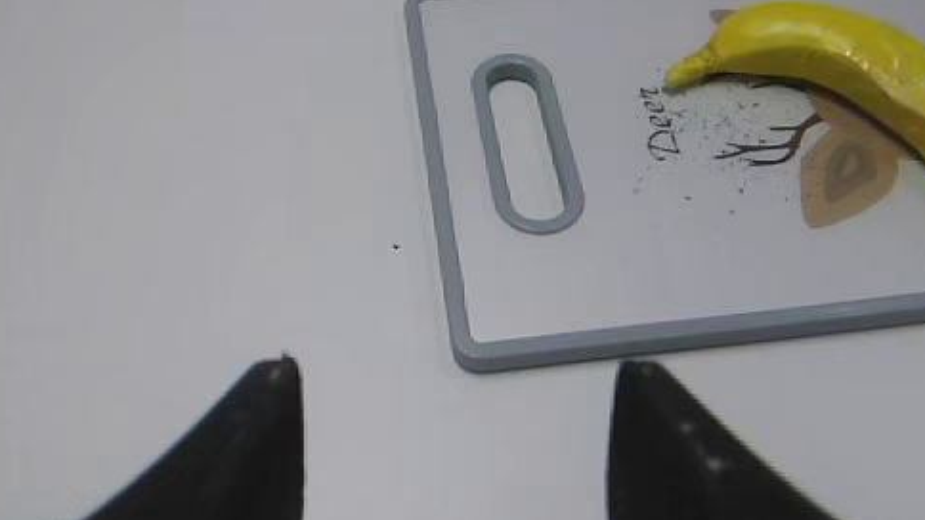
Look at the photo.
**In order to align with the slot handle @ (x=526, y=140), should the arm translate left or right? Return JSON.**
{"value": "right"}

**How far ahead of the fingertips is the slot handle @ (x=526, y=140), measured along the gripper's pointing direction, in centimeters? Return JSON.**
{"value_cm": 30.1}

